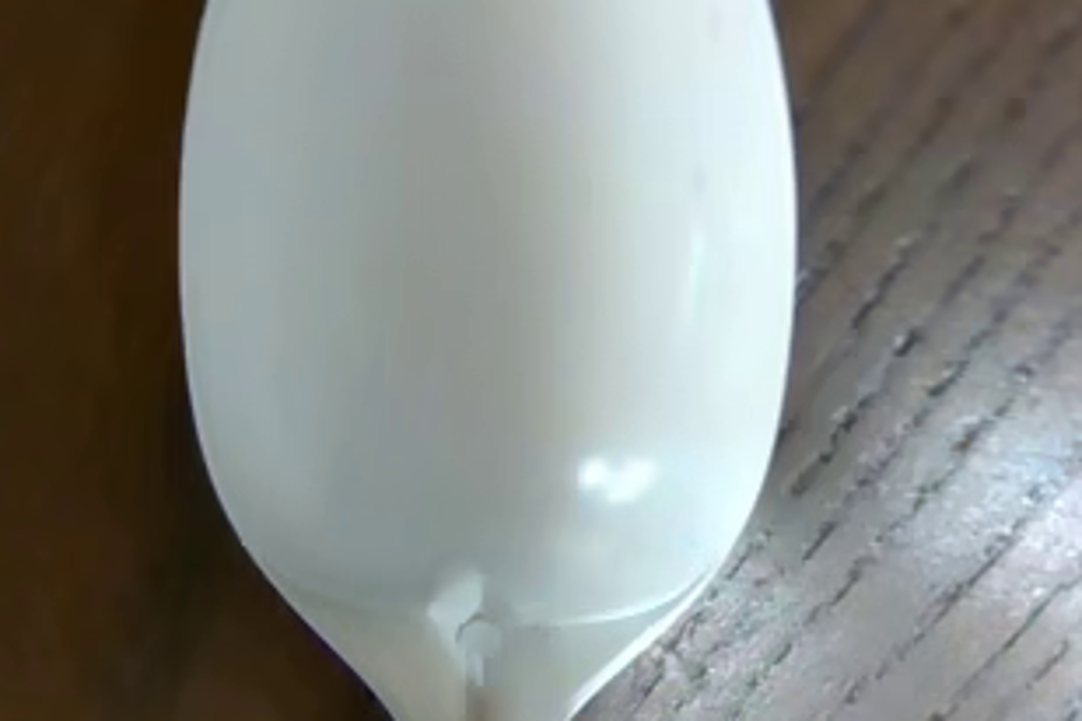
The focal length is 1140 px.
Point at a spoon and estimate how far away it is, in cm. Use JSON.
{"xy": [484, 201], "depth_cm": 6.2}
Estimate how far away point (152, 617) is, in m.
0.078
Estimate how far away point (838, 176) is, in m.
0.064
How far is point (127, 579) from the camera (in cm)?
7.7
